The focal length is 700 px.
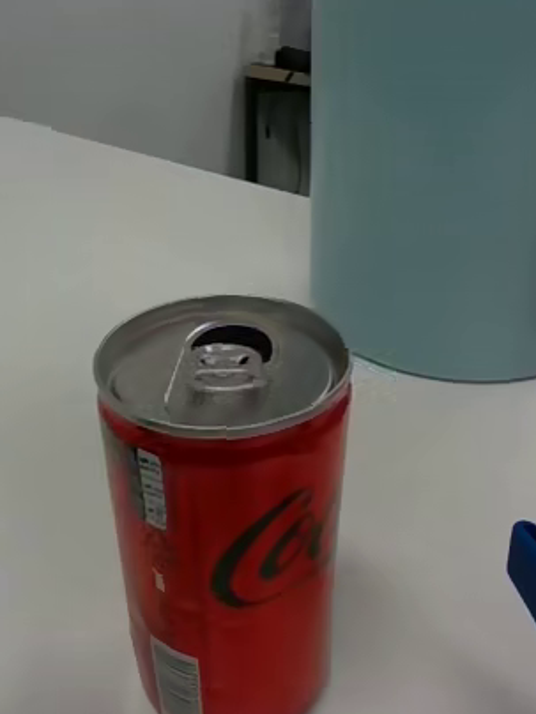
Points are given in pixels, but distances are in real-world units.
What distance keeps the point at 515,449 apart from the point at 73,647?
0.18 meters

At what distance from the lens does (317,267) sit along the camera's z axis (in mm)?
350

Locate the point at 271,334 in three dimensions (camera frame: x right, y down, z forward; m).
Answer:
(0.001, -0.005, 0.152)

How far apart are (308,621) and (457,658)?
0.07 m

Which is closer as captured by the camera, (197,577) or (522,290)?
(197,577)

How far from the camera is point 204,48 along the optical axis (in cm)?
166.4

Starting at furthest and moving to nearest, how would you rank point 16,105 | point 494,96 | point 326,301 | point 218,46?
1. point 218,46
2. point 16,105
3. point 326,301
4. point 494,96

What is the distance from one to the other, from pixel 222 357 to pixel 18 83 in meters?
1.40

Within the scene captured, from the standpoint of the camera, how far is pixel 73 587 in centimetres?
21.8

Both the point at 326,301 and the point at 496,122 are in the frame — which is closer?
the point at 496,122

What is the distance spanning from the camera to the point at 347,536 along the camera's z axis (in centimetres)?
23.8

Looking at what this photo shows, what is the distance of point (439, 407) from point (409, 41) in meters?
0.15

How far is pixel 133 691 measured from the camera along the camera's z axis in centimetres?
18.8

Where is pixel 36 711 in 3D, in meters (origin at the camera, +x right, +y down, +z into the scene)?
(-0.062, 0.094, 0.182)

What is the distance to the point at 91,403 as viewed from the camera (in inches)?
11.89

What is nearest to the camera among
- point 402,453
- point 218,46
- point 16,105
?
point 402,453

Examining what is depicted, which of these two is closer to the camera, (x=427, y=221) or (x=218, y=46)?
(x=427, y=221)

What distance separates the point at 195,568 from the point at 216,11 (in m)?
1.75

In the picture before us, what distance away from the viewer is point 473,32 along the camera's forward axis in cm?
24.3

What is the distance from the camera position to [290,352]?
0.15 m

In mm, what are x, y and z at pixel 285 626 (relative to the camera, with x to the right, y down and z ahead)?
(4, 59, 153)

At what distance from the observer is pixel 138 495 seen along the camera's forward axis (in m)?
0.14

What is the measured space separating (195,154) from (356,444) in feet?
5.24
